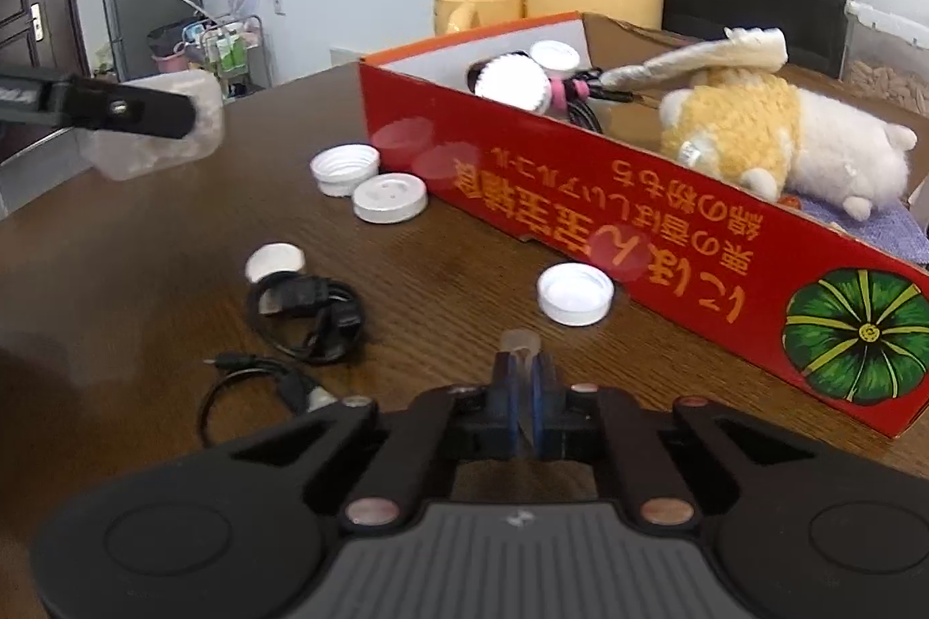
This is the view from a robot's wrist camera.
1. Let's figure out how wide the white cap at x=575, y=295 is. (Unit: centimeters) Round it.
3 centimeters.
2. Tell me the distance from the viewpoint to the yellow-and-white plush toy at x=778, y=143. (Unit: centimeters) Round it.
17 centimeters.
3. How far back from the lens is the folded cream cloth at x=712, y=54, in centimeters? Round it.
20 centimeters.
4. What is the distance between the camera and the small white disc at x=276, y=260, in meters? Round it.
0.21 meters.
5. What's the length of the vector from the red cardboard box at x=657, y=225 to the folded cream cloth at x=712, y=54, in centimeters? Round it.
8 centimeters.
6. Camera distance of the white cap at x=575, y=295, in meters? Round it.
0.20 meters.
